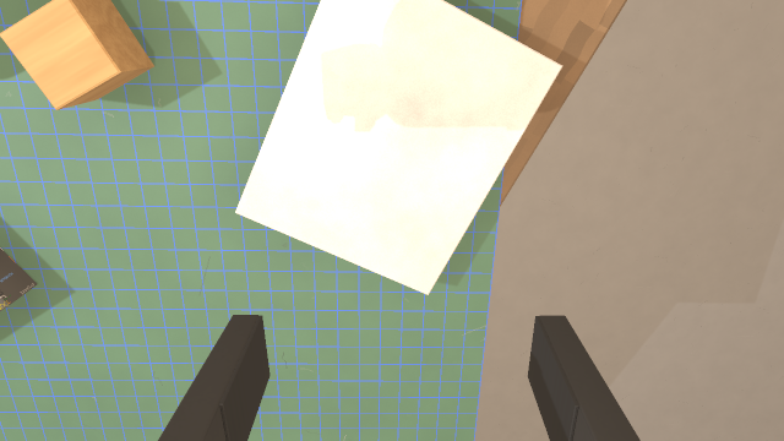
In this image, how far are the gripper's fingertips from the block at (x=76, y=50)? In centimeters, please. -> 22.7 cm, roughly.
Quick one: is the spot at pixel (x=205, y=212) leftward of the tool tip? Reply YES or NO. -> YES.
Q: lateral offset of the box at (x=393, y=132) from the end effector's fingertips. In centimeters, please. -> Roughly 0.3 cm left.
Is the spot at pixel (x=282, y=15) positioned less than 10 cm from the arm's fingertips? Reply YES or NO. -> NO.
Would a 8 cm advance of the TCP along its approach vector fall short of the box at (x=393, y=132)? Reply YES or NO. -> YES.
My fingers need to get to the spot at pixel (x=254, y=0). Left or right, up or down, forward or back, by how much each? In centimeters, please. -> Move the gripper 8.0 cm left, 8.0 cm up and 19.8 cm forward.
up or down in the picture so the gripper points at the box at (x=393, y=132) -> Shift up.
